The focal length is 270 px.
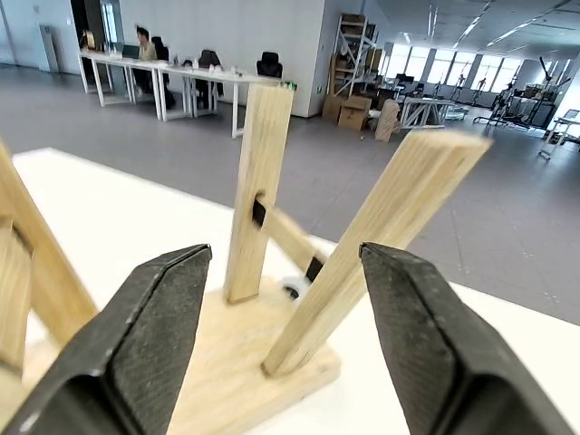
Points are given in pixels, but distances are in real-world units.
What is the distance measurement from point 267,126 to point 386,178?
0.370 feet

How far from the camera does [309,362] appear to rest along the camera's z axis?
0.796 feet

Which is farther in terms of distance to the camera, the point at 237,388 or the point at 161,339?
the point at 237,388

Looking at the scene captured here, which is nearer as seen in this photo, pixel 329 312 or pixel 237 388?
pixel 329 312

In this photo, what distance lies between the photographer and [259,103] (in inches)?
7.35

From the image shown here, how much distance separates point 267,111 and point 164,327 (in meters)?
0.167

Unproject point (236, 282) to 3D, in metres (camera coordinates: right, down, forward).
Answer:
(-0.053, 0.050, 0.286)

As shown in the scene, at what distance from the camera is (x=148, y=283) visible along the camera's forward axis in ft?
0.214

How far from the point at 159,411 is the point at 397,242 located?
11.2 cm

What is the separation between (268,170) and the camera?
0.737ft

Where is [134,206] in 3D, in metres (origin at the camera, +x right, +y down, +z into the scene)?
(-0.265, -0.049, 0.480)

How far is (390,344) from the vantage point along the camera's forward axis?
0.256 ft

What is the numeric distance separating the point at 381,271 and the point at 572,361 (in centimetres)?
40.4

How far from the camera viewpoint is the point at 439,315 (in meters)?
0.058

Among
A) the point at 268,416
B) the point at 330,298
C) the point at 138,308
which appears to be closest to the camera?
the point at 138,308

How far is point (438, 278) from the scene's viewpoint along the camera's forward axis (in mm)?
67

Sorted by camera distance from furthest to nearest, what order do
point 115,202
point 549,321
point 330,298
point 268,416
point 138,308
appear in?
1. point 115,202
2. point 549,321
3. point 268,416
4. point 330,298
5. point 138,308

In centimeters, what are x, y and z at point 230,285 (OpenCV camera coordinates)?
(-5.9, 5.4, 28.8)

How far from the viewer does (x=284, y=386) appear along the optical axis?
22.9 centimetres

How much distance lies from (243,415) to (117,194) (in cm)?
45.8

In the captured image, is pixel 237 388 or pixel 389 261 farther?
pixel 237 388

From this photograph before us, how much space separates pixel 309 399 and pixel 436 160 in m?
0.217

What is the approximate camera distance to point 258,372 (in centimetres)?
23.8
